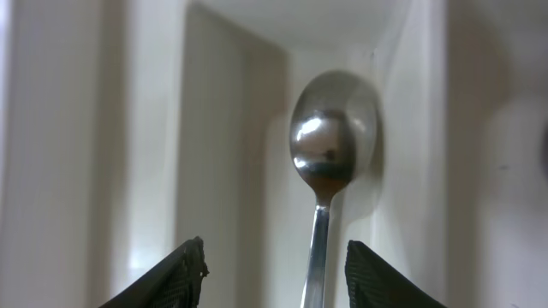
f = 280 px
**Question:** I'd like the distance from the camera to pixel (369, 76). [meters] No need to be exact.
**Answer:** 0.15 m.

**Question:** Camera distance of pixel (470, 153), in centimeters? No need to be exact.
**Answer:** 14 cm.

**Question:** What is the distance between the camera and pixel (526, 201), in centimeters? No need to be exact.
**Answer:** 13 cm.

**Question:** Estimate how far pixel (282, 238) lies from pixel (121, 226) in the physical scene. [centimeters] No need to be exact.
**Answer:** 11 cm.

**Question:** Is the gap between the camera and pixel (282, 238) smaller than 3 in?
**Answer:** Nope.

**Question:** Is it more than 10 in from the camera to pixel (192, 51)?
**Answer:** Nope.

